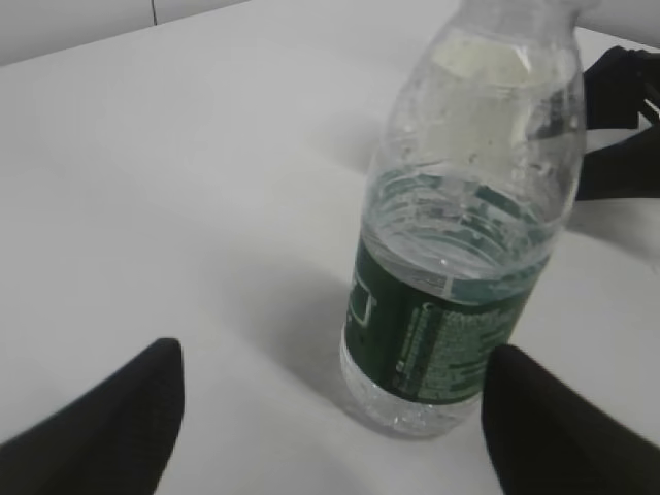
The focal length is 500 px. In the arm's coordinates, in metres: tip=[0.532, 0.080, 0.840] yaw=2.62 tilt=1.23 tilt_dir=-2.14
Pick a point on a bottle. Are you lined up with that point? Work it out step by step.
Bottle: pixel (464, 237)
Spot straight below the gripper: (311, 489)
Gap right in the image: about 0.028 m
Gap up in the image: about 0.025 m
Image right, in the arm's axes = (cos(yaw), sin(yaw)) = (cos(2.62), sin(2.62)) = (-0.867, 0.498)
Image up, in the arm's axes = (-sin(yaw), cos(yaw)) = (-0.498, -0.867)
Move = gap right * image right + gap up * image up = 0.028 * (-0.867, 0.498) + 0.025 * (-0.498, -0.867) = (-0.037, -0.008) m
New position = tip + move = (0.532, 0.080) + (-0.037, -0.008) = (0.495, 0.072) m
Length of the move = sqrt((-0.037)^2 + (-0.008)^2) = 0.038 m
Lined up (within 0.02 m)? 0.038 >= 0.02, so no
